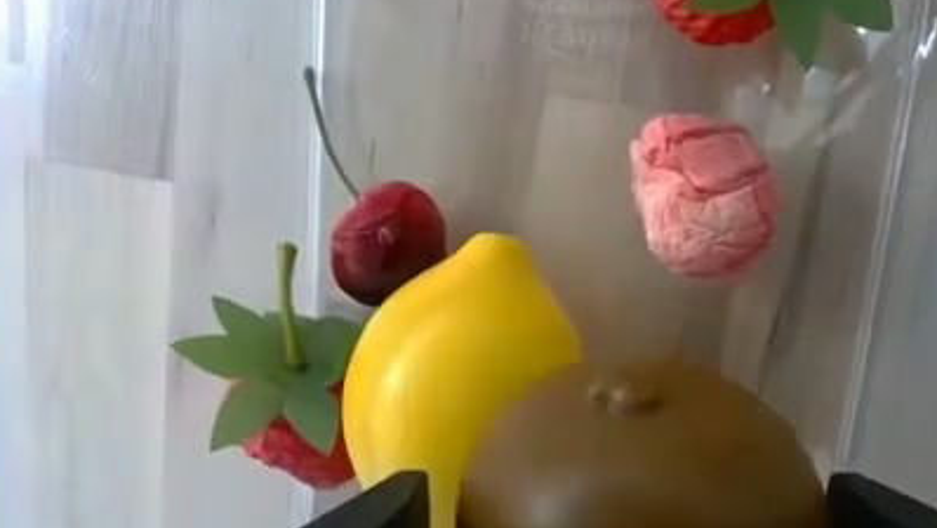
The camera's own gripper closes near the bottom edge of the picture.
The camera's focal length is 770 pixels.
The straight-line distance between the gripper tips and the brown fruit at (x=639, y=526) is 2.4 cm.
